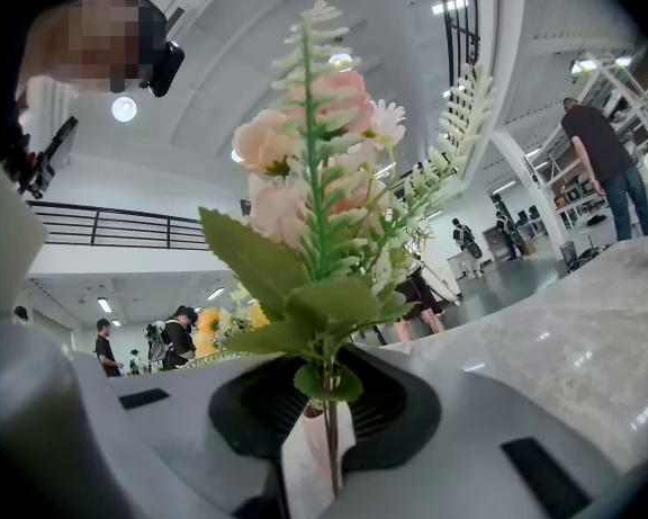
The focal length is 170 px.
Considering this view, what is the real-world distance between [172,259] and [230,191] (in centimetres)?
230.5

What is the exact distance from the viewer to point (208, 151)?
350.2cm

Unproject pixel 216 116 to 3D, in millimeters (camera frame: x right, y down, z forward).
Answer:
(-2531, -3280, 2834)

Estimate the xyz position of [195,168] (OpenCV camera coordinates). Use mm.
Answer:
(-3191, -2209, 3298)

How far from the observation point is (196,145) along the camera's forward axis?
3.199 metres

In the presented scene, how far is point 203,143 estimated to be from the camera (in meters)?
3.237

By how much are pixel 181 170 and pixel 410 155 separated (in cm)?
676.6

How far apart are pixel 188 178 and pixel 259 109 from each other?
2342mm

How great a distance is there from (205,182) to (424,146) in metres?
6.549

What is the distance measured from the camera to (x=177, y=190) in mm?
2955

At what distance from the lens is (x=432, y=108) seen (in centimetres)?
314.6

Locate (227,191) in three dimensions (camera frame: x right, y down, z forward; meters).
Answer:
(-2.523, -1.743, 3.924)

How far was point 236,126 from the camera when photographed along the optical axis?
3269 mm

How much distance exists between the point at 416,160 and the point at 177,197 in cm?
710.8

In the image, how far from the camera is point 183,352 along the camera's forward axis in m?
1.316

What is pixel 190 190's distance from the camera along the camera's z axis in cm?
320.1

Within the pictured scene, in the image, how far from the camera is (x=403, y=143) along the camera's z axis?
14.972 ft
